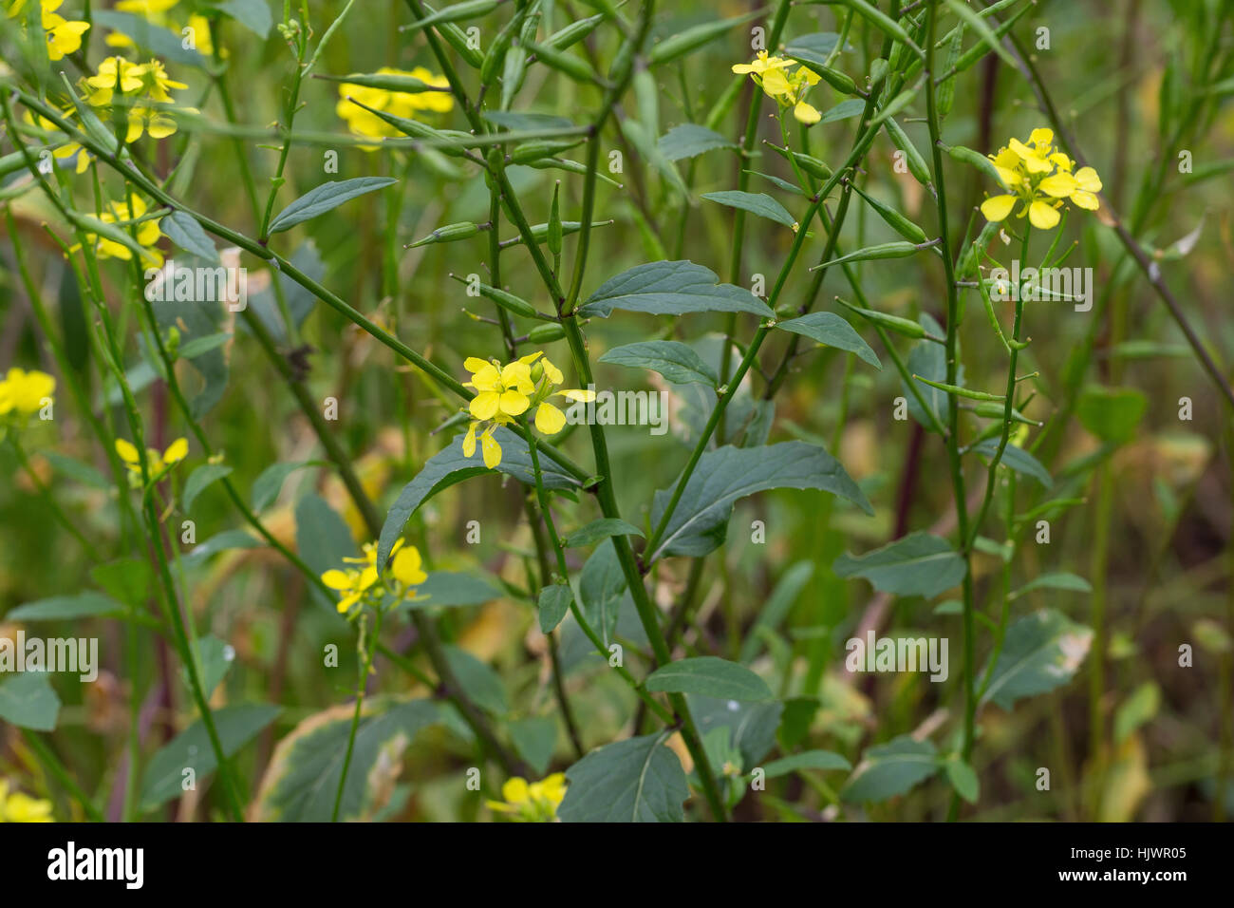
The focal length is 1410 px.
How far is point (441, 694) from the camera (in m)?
0.531
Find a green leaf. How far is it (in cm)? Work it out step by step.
Pixel: (740, 483)
Opposite edges: (652, 522), (834, 459)
Apparent size = sqrt((834 - 652)**2 + (522 - 459)**2) = 193 px
Physical size ~ 5.8 cm
Distance from the camera = focal length * physical size / apparent size = 1410 * 5.8 / 193 = 42.4 cm
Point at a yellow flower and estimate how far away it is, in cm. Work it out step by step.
Pixel: (514, 399)
Opposite edges: (463, 439), (563, 374)
Apparent size = sqrt((563 - 463)**2 + (439 - 374)**2) = 119 px
Physical size ~ 3.1 cm
Distance from the camera = focal length * physical size / apparent size = 1410 * 3.1 / 119 = 36.7 cm
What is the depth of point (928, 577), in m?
0.454
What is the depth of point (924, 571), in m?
0.457
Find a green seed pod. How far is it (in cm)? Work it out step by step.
Pixel: (893, 218)
Opposite edges: (850, 184), (925, 241)
Apparent size = sqrt((925 - 850)**2 + (241 - 184)**2) = 94 px
Physical size ~ 2.6 cm
Distance from the camera = focal length * physical size / apparent size = 1410 * 2.6 / 94 = 39.0 cm
